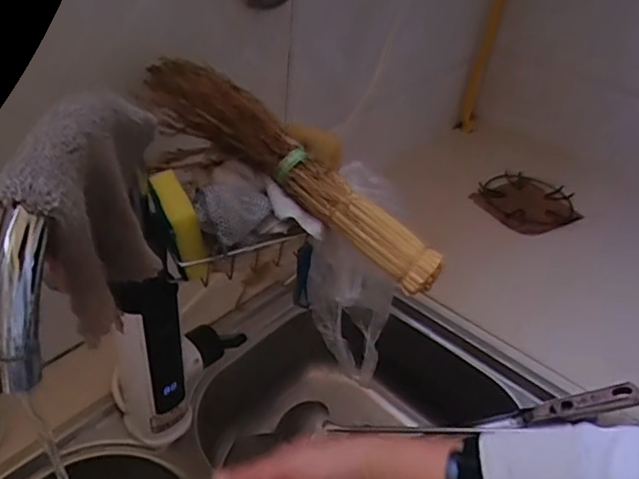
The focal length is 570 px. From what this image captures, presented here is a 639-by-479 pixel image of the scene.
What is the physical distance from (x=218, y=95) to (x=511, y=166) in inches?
34.37

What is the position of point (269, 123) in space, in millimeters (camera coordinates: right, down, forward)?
(-40, -94, 464)

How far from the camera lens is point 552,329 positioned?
3.783 ft

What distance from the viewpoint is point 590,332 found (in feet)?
3.74

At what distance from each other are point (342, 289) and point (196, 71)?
0.731 feet

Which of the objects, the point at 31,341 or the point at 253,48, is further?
the point at 253,48

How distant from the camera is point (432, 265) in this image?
43.0cm

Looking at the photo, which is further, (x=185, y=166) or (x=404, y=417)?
(x=404, y=417)

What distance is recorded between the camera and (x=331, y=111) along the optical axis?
1040 millimetres

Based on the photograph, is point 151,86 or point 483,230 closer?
point 151,86

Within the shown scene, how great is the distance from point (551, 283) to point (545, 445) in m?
0.74

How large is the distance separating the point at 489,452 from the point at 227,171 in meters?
0.29

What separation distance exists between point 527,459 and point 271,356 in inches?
25.09

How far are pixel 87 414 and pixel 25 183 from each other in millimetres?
409

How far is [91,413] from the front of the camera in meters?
0.59

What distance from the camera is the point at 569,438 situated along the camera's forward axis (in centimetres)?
35.6

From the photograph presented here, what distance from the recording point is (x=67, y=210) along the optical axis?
263mm

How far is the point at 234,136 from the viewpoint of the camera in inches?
17.95

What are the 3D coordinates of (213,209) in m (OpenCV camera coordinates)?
(-0.079, -0.022, 0.424)

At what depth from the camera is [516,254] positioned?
3.199ft

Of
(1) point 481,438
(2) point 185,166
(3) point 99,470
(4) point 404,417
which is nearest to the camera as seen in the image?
(1) point 481,438

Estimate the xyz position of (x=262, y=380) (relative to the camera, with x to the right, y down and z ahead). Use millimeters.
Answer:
(-99, 243, 978)

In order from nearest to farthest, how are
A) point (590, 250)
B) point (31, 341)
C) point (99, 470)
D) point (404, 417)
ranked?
point (31, 341), point (99, 470), point (404, 417), point (590, 250)
